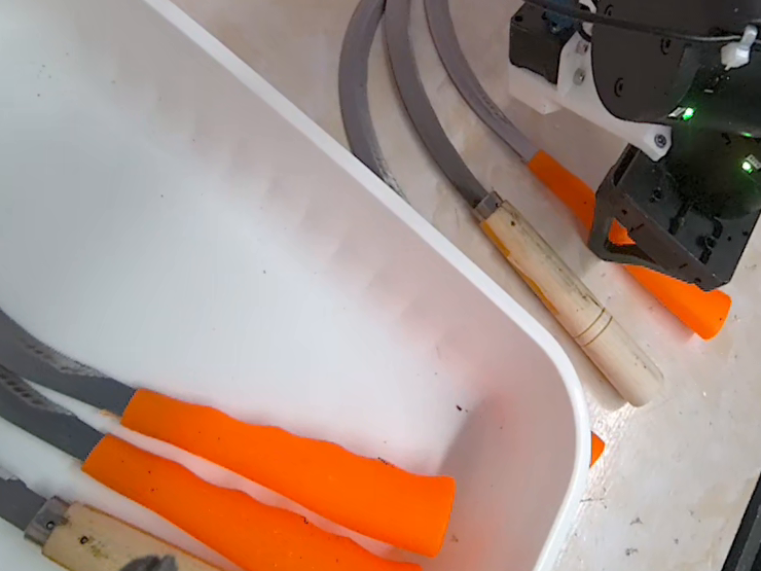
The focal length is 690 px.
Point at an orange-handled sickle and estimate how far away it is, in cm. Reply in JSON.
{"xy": [396, 504], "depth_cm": 30.0}
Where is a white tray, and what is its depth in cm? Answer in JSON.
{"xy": [177, 229], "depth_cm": 32.2}
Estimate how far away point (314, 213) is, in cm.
31.8
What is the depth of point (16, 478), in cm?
26.7
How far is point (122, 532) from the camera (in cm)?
26.3
